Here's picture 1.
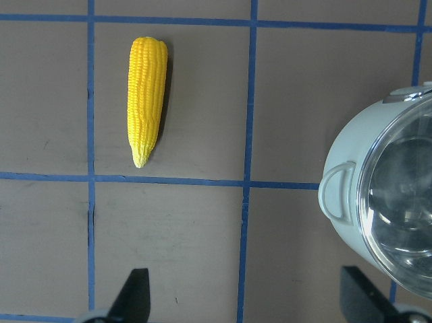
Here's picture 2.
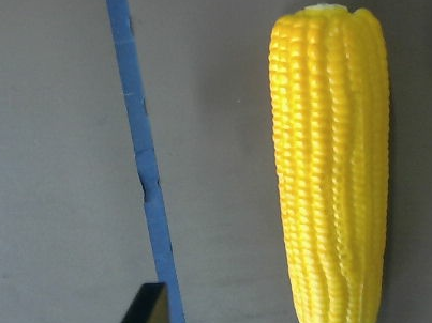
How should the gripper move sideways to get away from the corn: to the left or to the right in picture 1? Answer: right
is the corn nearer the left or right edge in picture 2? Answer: right
